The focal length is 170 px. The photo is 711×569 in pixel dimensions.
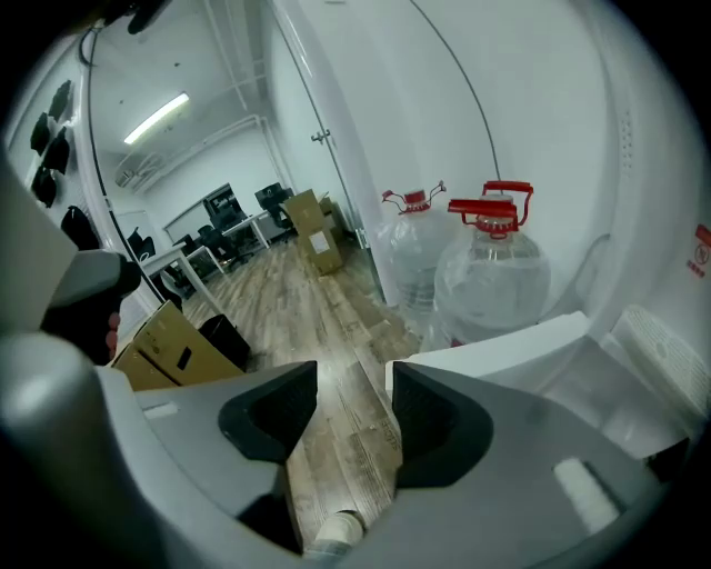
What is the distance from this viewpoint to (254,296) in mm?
1559

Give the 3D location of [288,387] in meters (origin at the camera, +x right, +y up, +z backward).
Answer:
(-0.030, -0.048, -0.065)

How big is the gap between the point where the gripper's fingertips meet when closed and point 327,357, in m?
0.681

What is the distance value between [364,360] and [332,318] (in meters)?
0.345

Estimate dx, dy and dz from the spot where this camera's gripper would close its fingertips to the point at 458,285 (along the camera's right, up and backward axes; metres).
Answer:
(0.193, 0.046, -0.167)

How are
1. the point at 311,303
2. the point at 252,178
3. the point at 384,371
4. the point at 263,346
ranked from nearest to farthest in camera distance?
the point at 384,371 → the point at 263,346 → the point at 311,303 → the point at 252,178

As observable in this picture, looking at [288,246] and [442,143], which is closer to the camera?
[442,143]

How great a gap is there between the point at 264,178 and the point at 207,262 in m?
2.203

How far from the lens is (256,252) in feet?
11.394

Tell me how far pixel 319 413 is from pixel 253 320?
0.957m

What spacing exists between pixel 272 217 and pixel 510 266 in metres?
3.565

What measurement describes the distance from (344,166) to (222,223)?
3.904 m

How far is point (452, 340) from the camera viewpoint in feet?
1.136

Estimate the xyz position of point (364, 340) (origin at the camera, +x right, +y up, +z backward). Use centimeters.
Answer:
(4.5, -26.5, -72.5)

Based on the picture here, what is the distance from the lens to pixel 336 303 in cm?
101.8

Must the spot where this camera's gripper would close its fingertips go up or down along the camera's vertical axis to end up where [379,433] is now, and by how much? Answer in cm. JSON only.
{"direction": "down", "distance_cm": 40.8}

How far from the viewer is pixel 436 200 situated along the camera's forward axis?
454mm

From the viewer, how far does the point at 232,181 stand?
280.8cm

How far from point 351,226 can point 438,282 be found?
1.604 meters

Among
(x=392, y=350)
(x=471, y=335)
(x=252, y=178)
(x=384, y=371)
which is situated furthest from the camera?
(x=252, y=178)

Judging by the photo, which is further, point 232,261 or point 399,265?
point 232,261

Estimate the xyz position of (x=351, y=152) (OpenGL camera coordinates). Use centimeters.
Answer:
(-1.1, 43.3, -48.4)

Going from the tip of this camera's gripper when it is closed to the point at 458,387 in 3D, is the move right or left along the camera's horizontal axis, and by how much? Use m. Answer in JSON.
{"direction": "right", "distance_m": 0.050}

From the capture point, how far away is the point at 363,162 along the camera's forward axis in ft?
1.668

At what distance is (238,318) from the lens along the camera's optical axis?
1290mm

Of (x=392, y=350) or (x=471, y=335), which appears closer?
(x=471, y=335)

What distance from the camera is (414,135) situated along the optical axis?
0.475 metres
